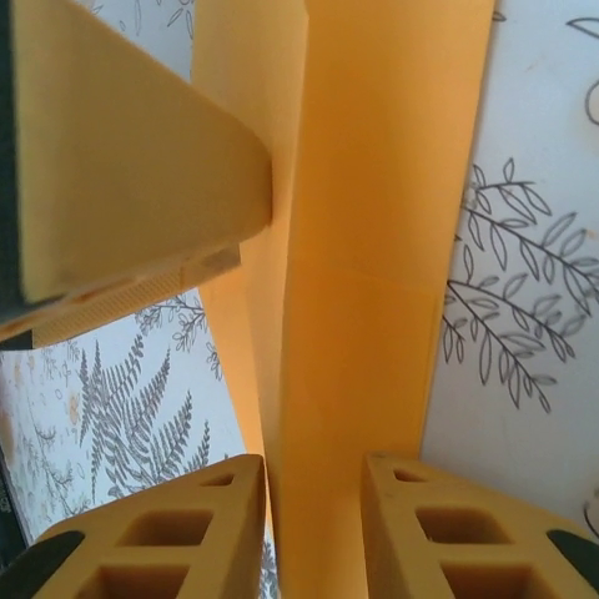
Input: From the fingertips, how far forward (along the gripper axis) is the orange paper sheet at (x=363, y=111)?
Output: 1.6 cm
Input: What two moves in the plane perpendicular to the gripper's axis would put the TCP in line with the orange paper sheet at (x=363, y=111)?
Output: right: 0.8 cm, up: 6.4 cm
